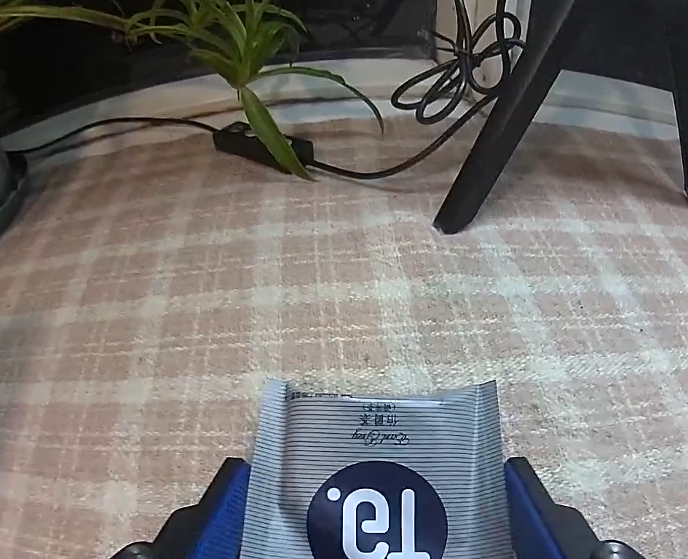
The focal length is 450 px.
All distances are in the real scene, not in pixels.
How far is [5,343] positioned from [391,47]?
1.013 feet

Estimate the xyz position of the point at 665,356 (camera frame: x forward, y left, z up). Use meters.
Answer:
(0.138, -0.123, -0.025)

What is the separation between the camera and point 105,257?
0.654ft

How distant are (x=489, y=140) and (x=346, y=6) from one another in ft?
0.60

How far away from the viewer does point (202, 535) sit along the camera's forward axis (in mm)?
77

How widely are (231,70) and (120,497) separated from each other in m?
0.20

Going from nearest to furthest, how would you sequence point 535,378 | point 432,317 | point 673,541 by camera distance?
point 673,541, point 535,378, point 432,317

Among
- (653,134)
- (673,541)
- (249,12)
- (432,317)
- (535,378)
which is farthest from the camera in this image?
(653,134)

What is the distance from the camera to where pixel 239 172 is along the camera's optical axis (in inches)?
9.46

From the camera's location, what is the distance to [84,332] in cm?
16.5

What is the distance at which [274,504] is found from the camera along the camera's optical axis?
4.16 inches

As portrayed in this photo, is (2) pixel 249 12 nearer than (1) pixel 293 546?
No

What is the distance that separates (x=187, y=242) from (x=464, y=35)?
15.9cm

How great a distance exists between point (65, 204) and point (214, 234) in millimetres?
129

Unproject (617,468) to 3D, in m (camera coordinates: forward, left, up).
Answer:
(0.110, -0.084, -0.055)

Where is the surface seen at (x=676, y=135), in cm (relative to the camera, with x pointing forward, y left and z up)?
(28.4, -27.0, 13.4)

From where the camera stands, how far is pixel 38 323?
0.563ft

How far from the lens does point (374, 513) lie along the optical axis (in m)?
0.10

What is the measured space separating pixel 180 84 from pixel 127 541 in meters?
0.31

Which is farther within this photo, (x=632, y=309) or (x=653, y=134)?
(x=653, y=134)

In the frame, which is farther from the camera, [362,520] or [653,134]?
[653,134]

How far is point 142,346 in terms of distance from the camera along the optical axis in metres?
0.16

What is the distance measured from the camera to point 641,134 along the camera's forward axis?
28.0cm
